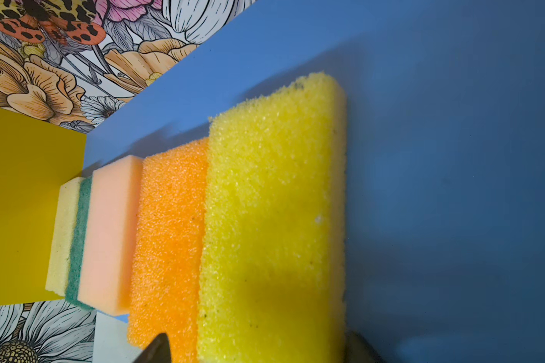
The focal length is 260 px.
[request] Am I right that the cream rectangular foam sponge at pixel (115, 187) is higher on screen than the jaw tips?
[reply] Yes.
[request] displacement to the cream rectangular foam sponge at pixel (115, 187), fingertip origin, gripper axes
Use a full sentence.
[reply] Getting the fingertips onto the cream rectangular foam sponge at pixel (115, 187) requires moving 0.104 m left, 0.009 m up and 0.115 m forward.
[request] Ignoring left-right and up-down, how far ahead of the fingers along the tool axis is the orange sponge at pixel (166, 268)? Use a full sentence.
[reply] Counting only the direction the gripper points, the orange sponge at pixel (166, 268) is ahead of the jaw tips by 0.058 m.
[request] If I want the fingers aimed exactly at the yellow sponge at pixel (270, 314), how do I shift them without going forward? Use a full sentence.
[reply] Relative to where the gripper currently aims, the yellow sponge at pixel (270, 314) lies 0.007 m right and 0.003 m up.
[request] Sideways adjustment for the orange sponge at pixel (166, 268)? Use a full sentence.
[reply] Laterally, the orange sponge at pixel (166, 268) lies away from the gripper tips by 0.052 m left.
